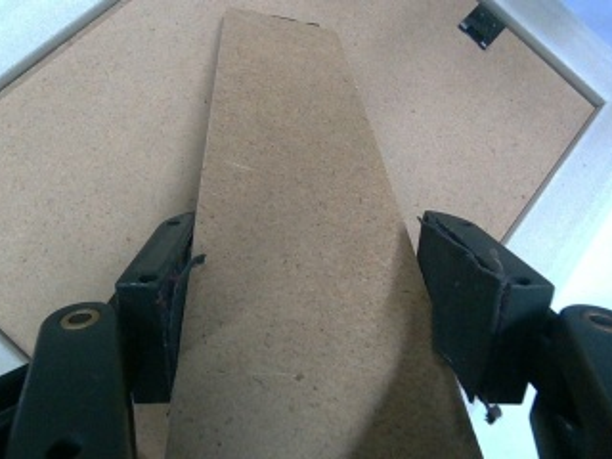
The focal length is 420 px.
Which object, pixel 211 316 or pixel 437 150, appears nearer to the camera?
pixel 211 316

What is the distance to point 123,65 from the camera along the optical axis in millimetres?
166

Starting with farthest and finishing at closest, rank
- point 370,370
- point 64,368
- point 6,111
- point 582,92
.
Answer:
point 582,92, point 6,111, point 370,370, point 64,368

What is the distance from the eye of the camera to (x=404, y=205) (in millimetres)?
172

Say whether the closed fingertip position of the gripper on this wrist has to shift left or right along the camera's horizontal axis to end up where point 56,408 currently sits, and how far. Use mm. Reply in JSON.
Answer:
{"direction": "left", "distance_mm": 31}

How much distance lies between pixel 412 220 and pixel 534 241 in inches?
1.99

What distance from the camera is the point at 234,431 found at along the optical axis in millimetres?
68

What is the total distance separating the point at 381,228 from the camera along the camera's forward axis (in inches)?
4.04

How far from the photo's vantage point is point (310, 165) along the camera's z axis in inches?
4.52

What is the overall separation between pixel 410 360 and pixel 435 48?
16.6 centimetres

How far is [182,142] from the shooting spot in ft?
0.530

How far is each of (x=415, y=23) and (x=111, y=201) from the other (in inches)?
6.36

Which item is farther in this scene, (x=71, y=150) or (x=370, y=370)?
(x=71, y=150)

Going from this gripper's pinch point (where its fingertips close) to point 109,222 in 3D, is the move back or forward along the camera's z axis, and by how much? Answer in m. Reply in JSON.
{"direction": "forward", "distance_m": 0.030}

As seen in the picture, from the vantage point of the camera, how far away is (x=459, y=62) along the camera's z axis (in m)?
0.200

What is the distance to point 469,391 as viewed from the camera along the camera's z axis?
0.078 meters

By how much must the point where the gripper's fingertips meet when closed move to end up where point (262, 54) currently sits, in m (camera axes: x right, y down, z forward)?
(-0.018, -0.075, 0.046)

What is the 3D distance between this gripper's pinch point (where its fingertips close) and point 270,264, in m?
0.026

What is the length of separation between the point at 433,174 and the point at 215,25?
114 mm

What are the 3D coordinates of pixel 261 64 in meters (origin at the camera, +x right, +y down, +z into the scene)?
(-0.017, -0.062, 0.154)

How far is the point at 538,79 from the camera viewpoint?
0.204 metres

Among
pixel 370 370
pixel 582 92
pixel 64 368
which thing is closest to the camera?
pixel 64 368

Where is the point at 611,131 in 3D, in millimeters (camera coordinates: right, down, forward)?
(137, -44, 196)

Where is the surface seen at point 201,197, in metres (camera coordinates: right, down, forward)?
(-0.025, -0.008, 0.098)

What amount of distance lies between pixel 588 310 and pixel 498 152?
131 mm

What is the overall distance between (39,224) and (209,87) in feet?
0.278
